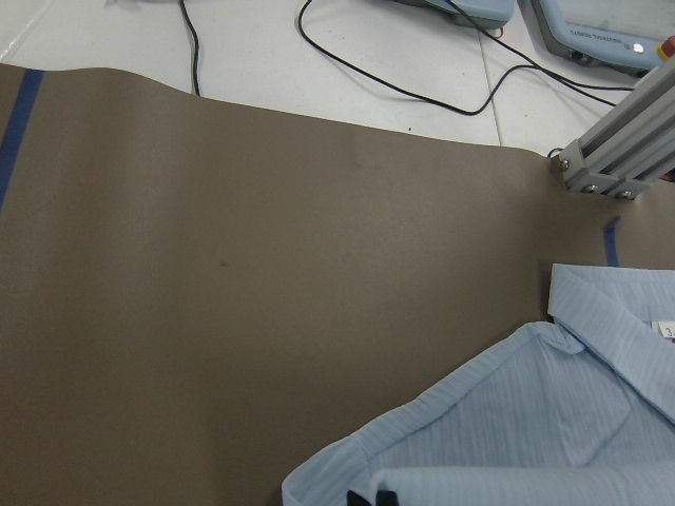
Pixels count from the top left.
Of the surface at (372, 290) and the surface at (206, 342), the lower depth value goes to the surface at (206, 342).
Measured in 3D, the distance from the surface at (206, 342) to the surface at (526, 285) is 8.3 inches.
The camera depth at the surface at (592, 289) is 13.1 inches.
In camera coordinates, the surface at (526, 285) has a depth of 13.0 inches.
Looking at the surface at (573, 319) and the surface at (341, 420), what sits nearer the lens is the surface at (341, 420).
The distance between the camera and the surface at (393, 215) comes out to 12.7 inches.
